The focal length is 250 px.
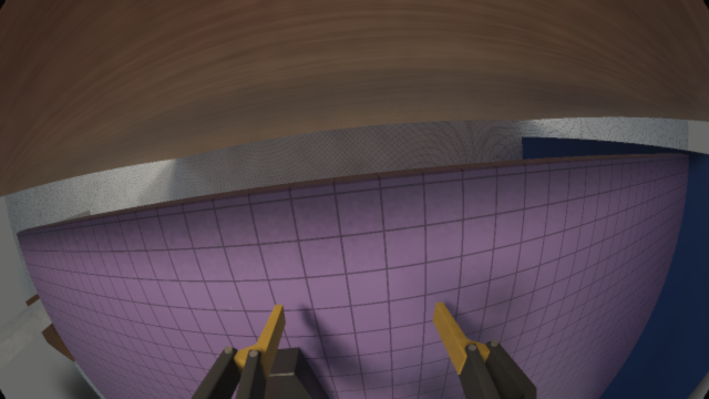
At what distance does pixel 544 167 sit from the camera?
0.17m

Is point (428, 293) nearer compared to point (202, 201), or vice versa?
point (202, 201)

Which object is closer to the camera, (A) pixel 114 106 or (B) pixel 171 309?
(A) pixel 114 106

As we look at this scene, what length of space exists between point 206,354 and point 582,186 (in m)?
0.43

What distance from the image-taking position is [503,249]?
0.609ft

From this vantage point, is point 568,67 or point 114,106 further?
point 568,67

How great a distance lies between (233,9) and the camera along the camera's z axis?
69mm

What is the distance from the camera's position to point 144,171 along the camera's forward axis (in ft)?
2.96

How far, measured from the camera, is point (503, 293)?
0.644 feet

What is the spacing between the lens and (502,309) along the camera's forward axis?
0.660 ft

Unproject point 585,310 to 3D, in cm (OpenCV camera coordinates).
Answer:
(32.6, 15.7, 21.9)

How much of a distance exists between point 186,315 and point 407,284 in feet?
0.70

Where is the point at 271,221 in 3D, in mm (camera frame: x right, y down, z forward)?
(-59, 15, 172)

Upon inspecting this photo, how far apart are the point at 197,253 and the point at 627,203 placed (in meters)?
0.49

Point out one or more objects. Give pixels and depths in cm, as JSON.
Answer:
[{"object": "block", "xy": [293, 377], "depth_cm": 16.6}]

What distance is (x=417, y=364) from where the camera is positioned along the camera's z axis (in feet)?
0.69

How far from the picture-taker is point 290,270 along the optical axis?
7.12 inches

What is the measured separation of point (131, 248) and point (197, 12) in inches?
8.93
